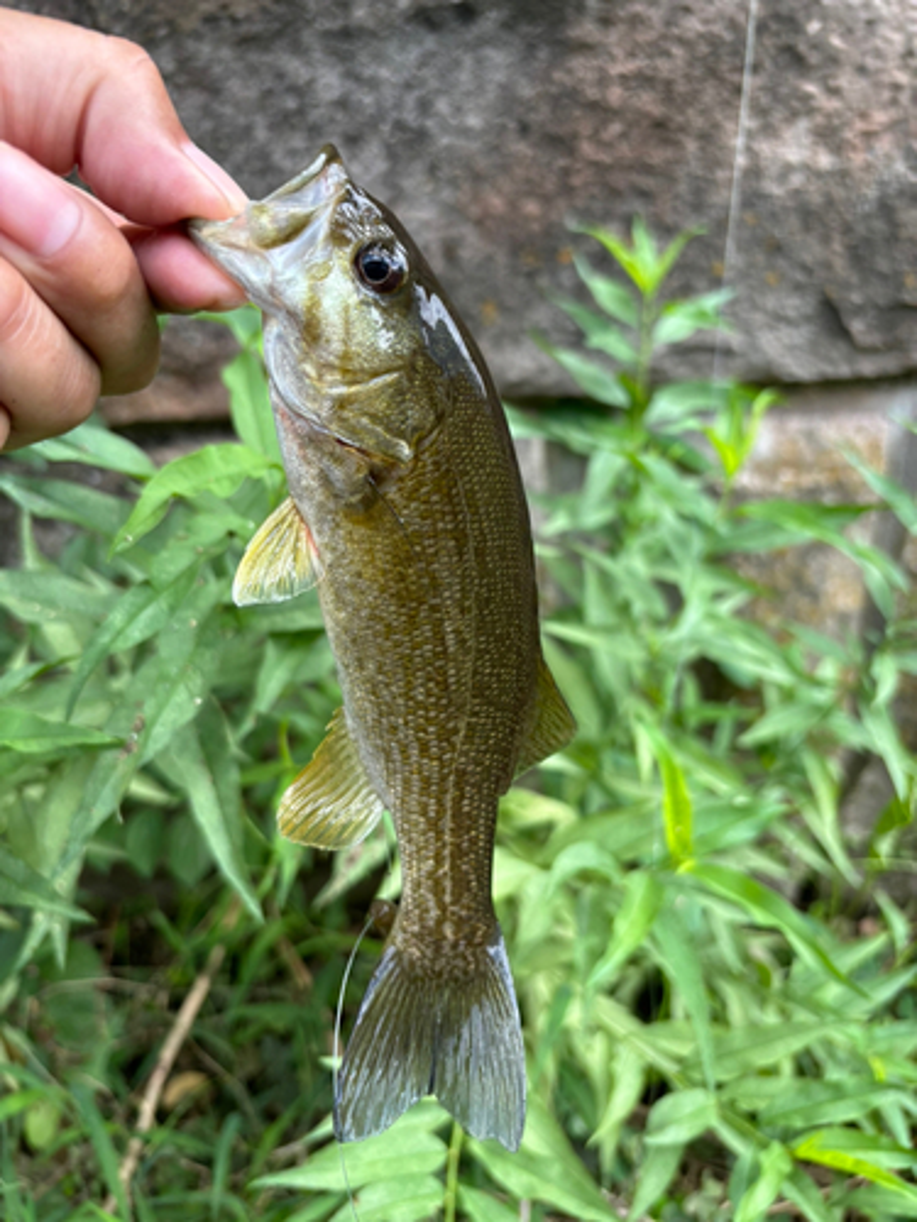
measured depth of the green leaf at 213,805: 18.2 inches
range the point at 255,13 to the green leaf at 213,805: 12.6 inches
camera range to the point at 213,57: 23.1 inches
